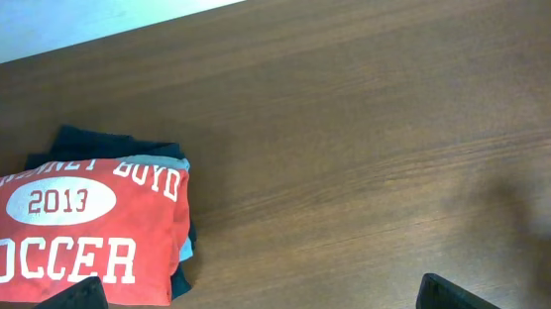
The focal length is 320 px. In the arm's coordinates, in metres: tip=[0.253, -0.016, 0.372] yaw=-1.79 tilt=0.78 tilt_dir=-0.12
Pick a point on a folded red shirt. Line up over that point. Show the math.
Folded red shirt: pixel (80, 233)
Going straight down, the gripper lands at: (289, 287)
Offset right in the picture ~ -0.243 m
Offset up in the picture ~ 0.057 m
Picture right, in the arm's axes = (cos(yaw), sin(yaw)) = (cos(-1.79), sin(-1.79)) = (-0.217, -0.976)
Picture up, in the arm's axes = (-sin(yaw), cos(yaw)) = (0.976, -0.217)
Move = offset right * picture right + offset up * picture up = -0.243 * (-0.217, -0.976) + 0.057 * (0.976, -0.217) = (0.108, 0.225) m
Target = tip + move = (0.253, -0.016) + (0.108, 0.225) = (0.361, 0.209) m
Length of the move = sqrt(0.108**2 + 0.225**2) = 0.250 m
Already lined up (within 0.02 m)? 0.250 >= 0.02, so no
